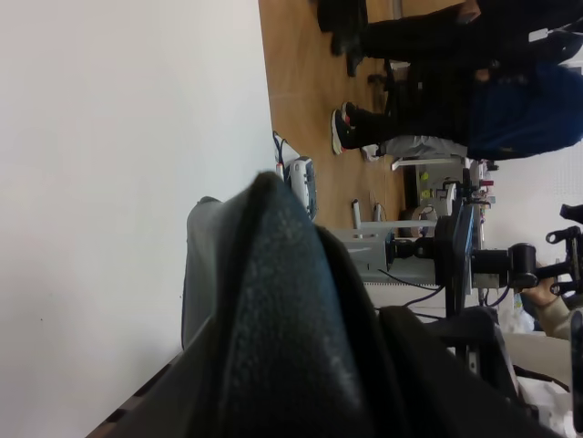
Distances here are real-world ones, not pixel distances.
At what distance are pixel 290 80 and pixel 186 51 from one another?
1.895 m

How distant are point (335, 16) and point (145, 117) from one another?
2.461 m

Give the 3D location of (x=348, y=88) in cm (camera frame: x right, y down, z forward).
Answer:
(30.7, -74.7, 315.4)

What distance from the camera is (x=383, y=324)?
10.8 cm

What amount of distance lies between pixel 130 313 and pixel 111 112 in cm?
16.6

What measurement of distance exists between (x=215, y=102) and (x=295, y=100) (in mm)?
1889

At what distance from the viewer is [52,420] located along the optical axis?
391 mm

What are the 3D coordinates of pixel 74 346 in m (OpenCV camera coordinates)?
(-0.161, 0.092, 0.410)

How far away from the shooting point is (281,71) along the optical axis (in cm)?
230.1

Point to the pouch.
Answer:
(291, 319)

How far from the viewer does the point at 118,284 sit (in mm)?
455

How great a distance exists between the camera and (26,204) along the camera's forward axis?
0.368 m

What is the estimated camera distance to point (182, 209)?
540 millimetres

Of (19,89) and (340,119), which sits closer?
(19,89)

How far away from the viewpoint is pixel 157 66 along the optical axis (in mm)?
499

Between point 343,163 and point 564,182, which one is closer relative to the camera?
point 343,163

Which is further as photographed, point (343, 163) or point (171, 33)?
point (343, 163)

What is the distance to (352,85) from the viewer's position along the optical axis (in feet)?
10.589
